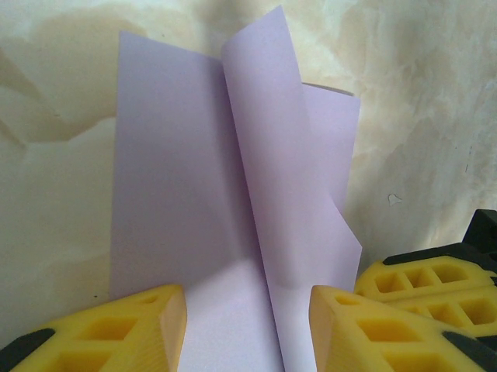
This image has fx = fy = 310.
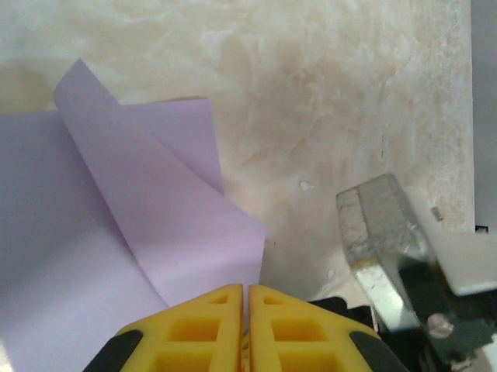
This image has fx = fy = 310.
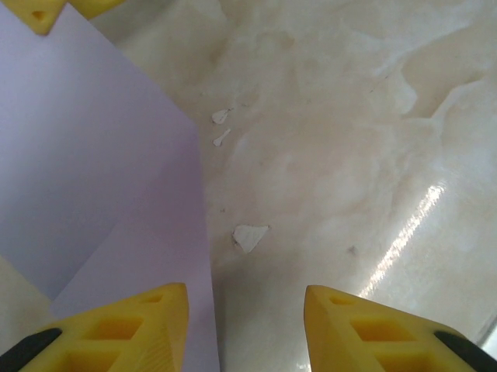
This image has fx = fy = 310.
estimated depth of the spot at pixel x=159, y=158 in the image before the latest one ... 0.13m.
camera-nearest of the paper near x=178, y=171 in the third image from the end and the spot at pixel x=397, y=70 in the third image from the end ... The paper near x=178, y=171 in the third image from the end.
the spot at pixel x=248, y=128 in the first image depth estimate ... 0.09m.
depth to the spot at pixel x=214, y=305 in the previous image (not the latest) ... 0.08m.
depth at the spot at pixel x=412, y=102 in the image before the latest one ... 0.31m.
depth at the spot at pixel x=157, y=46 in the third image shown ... 0.15m.
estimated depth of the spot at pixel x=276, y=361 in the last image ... 0.13m.
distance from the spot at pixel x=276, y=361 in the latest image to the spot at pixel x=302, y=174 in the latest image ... 0.08m.
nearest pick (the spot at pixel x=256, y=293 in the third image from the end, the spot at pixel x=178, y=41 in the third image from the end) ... The spot at pixel x=178, y=41 in the third image from the end.
